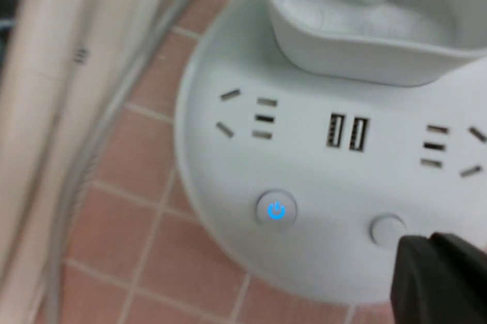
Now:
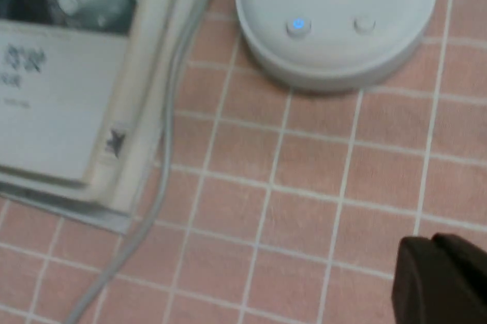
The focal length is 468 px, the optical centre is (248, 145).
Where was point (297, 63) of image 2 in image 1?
[265, 268]
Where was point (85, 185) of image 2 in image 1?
out of view
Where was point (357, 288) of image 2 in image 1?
out of view
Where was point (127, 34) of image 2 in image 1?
out of view
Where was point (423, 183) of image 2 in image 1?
out of view
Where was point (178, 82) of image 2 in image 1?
[74, 217]
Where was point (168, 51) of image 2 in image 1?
[59, 166]
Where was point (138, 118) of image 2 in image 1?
[3, 284]
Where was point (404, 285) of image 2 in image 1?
on the gripper
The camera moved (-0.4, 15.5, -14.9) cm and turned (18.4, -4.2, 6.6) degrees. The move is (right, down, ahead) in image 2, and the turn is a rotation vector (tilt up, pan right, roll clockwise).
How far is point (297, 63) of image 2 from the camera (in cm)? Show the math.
Match in image 1: (265, 268)
Lens distortion: small
Corrected for the turn = (265, 268) rotated by (-18.4, 4.2, -6.6) degrees = (331, 446)
Disparity in y = 446 − 63 = 383 px
Pixels from centre = 446 − 145 = 301 px
Depth = (focal length × move down − pixels from centre × move ahead) ÷ disparity = (468 × 15.5 − 301 × (-14.9)) ÷ 383 = (7254 − (-4484.9)) ÷ 383 = 11738.9 ÷ 383 = 30.6 cm
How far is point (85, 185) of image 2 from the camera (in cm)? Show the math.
Match in image 1: out of view, so can't triangulate
Estimated depth ≈ 30.3 cm
